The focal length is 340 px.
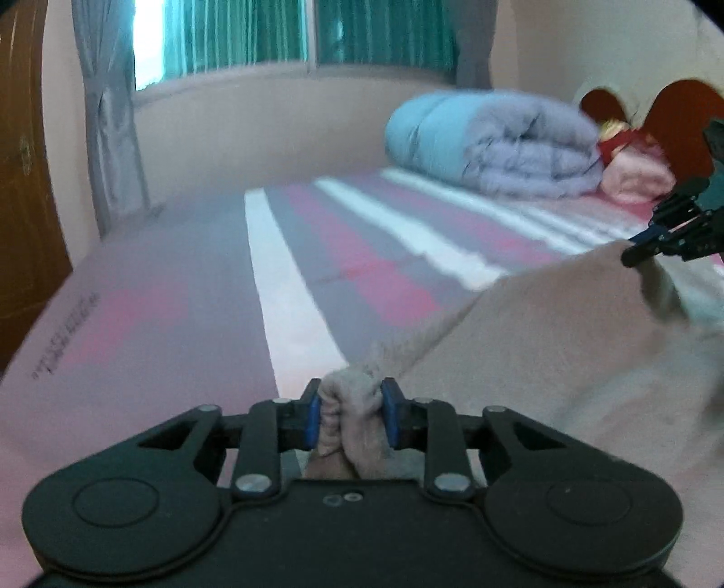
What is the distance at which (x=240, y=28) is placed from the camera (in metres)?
1.460

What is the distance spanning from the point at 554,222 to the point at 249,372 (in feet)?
1.863

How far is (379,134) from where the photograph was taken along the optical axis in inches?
54.68

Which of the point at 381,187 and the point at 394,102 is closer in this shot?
the point at 381,187

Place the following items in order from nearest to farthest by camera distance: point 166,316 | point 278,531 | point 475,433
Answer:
1. point 278,531
2. point 475,433
3. point 166,316

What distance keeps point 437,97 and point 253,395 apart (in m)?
0.932

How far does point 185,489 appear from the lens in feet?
0.176

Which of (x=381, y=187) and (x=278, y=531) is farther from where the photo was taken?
(x=381, y=187)

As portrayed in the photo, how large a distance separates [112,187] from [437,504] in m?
1.335

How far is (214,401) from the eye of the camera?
21.8cm

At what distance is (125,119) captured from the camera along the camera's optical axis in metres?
0.875

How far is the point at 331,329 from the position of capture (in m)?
0.291

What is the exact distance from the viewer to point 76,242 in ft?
3.404

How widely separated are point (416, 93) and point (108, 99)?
134.0cm

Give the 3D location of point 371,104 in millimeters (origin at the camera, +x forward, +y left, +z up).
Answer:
(1317, -76, 915)

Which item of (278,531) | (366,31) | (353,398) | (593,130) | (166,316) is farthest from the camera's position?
(366,31)

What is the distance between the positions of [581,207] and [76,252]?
1.754 metres

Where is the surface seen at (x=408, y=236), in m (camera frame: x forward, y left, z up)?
(0.472, -0.077, 0.103)

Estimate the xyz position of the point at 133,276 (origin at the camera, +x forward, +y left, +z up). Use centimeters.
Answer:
(40.9, 31.6, 4.7)

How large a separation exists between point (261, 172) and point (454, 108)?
0.850m

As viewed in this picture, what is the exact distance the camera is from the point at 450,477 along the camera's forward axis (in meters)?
0.062

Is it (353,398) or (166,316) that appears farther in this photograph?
(166,316)

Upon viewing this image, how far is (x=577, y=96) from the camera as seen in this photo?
1137 mm
